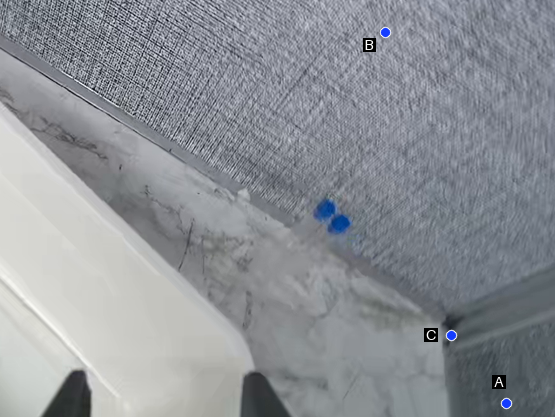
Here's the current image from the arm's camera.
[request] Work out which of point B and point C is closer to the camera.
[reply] point B
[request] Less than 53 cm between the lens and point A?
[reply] No
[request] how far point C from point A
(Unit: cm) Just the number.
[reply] 10.1
